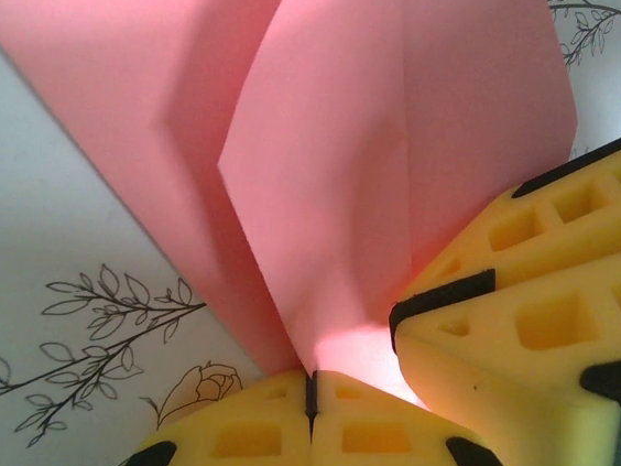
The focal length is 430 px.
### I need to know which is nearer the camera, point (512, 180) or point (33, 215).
Point (33, 215).

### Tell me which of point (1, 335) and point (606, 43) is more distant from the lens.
Point (606, 43).

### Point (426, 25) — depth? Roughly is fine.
90mm.

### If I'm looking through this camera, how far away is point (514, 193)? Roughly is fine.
95mm.

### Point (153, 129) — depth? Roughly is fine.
68mm.

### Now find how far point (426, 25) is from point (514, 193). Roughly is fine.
41mm.

